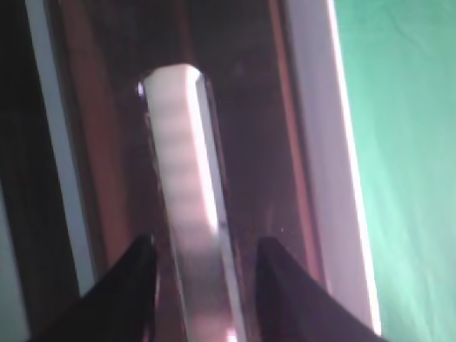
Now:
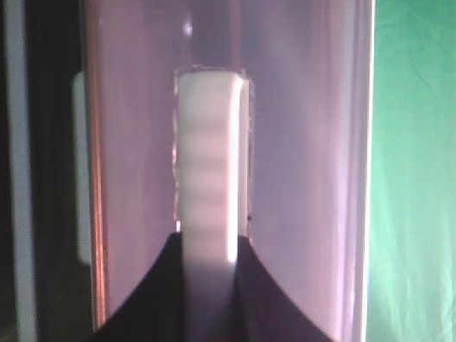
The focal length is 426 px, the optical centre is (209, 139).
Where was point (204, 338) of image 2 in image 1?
moved
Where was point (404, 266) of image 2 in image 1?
[422, 264]
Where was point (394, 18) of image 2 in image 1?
out of view
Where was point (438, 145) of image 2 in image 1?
[440, 115]
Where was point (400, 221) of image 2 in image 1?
[409, 211]
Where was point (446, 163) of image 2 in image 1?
[453, 134]
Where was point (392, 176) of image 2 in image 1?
[391, 160]
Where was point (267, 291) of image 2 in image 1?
on the gripper
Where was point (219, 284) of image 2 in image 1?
moved
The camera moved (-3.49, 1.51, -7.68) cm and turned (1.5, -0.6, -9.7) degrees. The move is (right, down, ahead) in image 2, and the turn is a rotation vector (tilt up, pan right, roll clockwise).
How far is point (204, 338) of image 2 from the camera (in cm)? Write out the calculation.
In image 1: it moved, so can't triangulate
Depth by eye ≈ 9.6 cm
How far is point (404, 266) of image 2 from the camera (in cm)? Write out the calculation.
In image 1: (422, 264)
Lens distortion: small
With the camera's turn undone = (422, 264) rotated by (-1.5, 0.6, 9.7) degrees = (404, 312)
Disparity in y = 312 − 266 = 46 px
Pixels from centre = 312 − 139 = 173 px
Depth = (focal length × move down − pixels from centre × move ahead) / disparity = (426 × 1.51 − 173 × (-7.68)) / 46 = (643.26 − (-1328.64)) / 46 = 1971.9 / 46 = 42.9 cm
